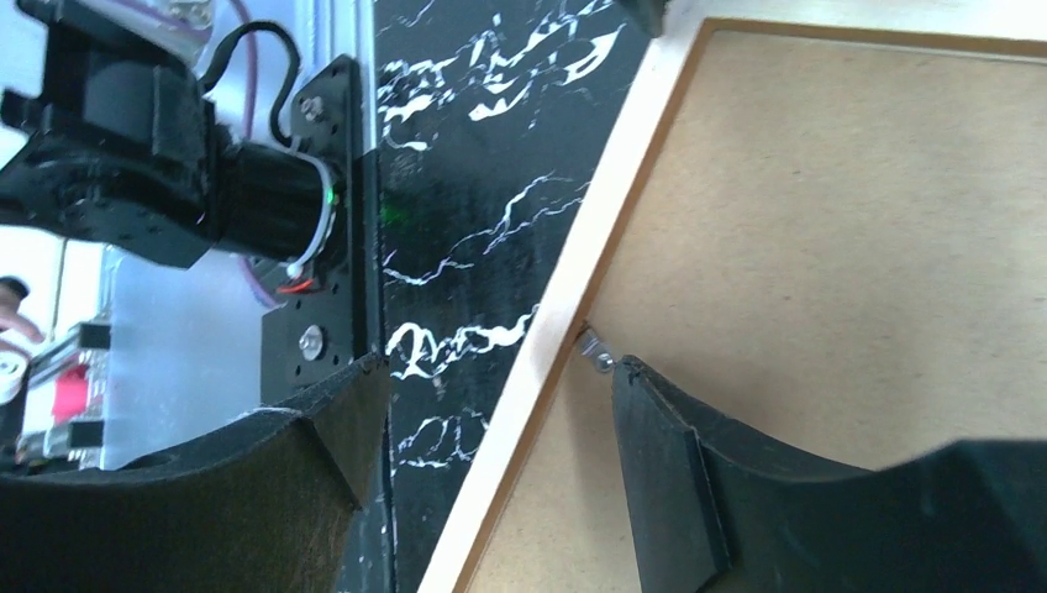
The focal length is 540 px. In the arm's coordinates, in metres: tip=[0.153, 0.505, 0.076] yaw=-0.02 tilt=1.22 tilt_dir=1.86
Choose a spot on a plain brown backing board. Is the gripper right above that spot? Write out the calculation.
Plain brown backing board: pixel (822, 287)
Where the gripper would land: (582, 376)
Error right in the image ≈ 0.077 m
Error up in the image ≈ 0.018 m
Image right, in the arm's axes = (cos(yaw), sin(yaw)) = (cos(-0.02), sin(-0.02)) = (1.000, -0.020)
Image up, in the arm's axes = (-sin(yaw), cos(yaw)) = (0.020, 1.000)
Move = error right × image right + error up × image up = 0.077 × (1.000, -0.020) + 0.018 × (0.020, 1.000) = (0.077, 0.016) m
Target = tip + move = (0.153, 0.505) + (0.077, 0.016) = (0.230, 0.521) m
Distance to move = √(0.077² + 0.016²) = 0.079 m
Lined up (within 0.02 m)? 0.079 ≥ 0.02, so no
